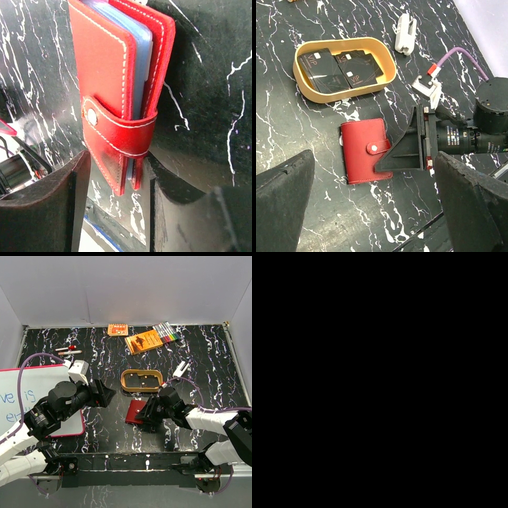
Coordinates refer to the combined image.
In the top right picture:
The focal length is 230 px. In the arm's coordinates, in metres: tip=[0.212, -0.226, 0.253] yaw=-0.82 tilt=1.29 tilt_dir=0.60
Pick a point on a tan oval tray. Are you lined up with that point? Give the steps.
Tan oval tray: pixel (343, 94)
Spot straight below the gripper: (303, 190)
Offset right in the picture ≈ 0.042 m
Offset up in the picture ≈ 0.158 m
Picture right, in the arm's axes = (cos(yaw), sin(yaw)) = (cos(-0.82), sin(-0.82)) = (0.682, -0.731)
Picture up, in the arm's axes = (-sin(yaw), cos(yaw)) = (0.731, 0.682)
Move = offset right · picture right + offset up · picture up = 0.042 · (0.682, -0.731) + 0.158 · (0.731, 0.682) = (0.144, 0.077) m
Target = tip + move = (0.212, -0.226) + (0.144, 0.077) = (0.356, -0.149) m
Distance to move = √(0.144² + 0.077²) = 0.163 m
Lined up (within 0.02 m)? 0.163 ≥ 0.02, so no
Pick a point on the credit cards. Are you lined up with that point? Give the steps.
Credit cards: pixel (338, 70)
Spot straight below the gripper: (303, 190)
Offset right in the picture ≈ 0.031 m
Offset up in the picture ≈ 0.209 m
Picture right, in the arm's axes = (cos(yaw), sin(yaw)) = (cos(-0.82), sin(-0.82)) = (0.682, -0.731)
Picture up, in the arm's axes = (-sin(yaw), cos(yaw)) = (0.731, 0.682)
Move = offset right · picture right + offset up · picture up = 0.031 · (0.682, -0.731) + 0.209 · (0.731, 0.682) = (0.174, 0.120) m
Target = tip + move = (0.212, -0.226) + (0.174, 0.120) = (0.386, -0.106) m
Distance to move = √(0.174² + 0.120²) = 0.211 m
Lined up (within 0.02 m)? 0.211 ≥ 0.02, so no
